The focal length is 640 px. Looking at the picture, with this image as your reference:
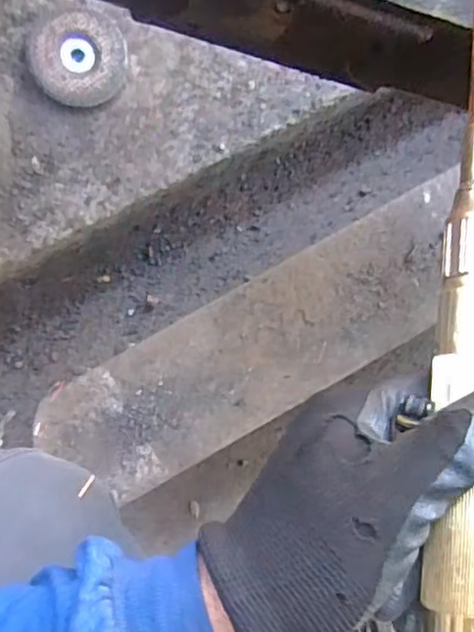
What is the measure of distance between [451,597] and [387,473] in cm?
6.0

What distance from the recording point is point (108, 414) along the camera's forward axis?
0.600 meters

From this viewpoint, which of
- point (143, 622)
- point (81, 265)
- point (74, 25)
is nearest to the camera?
point (143, 622)

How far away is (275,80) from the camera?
0.669 meters

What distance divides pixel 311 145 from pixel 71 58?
0.289 m

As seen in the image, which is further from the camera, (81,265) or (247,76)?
(81,265)

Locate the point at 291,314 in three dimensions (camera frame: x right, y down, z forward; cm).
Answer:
(5.3, 0.3, 61.7)

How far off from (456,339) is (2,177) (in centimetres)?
50.9

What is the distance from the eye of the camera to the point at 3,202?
2.086 ft

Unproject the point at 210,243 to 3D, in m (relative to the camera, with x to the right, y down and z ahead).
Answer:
(-0.031, -0.079, 0.775)

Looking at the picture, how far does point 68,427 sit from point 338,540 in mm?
423

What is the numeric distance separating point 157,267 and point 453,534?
1.875 ft

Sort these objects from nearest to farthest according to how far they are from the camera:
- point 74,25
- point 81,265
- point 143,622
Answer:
1. point 143,622
2. point 74,25
3. point 81,265

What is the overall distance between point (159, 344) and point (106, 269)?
0.573 feet

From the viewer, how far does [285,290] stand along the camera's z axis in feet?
2.021

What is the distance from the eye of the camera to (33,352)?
0.733m

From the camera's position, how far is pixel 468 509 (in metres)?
0.238

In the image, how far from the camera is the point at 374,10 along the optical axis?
1.171ft

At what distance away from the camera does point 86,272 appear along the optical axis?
745mm

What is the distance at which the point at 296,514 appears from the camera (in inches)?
8.89

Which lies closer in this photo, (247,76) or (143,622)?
(143,622)

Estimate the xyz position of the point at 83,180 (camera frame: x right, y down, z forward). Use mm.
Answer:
(-148, -126, 648)
